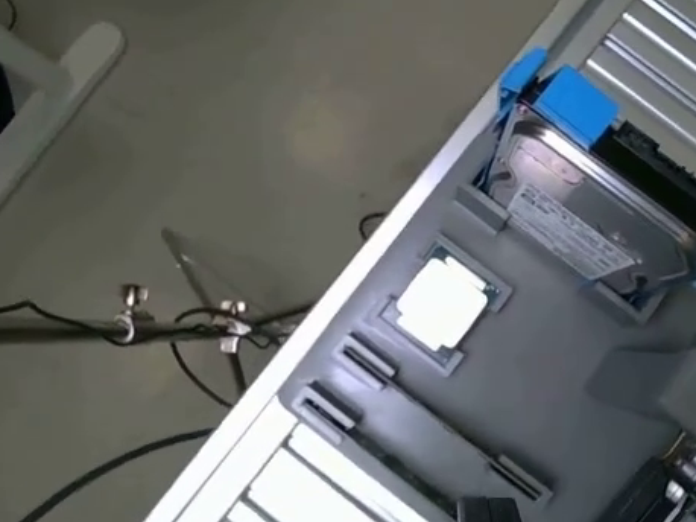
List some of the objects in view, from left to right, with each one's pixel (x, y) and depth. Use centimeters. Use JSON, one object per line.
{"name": "light blue plastic object", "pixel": [526, 69], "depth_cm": 20.8}
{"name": "light blue plastic object", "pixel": [569, 101], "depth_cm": 21.2}

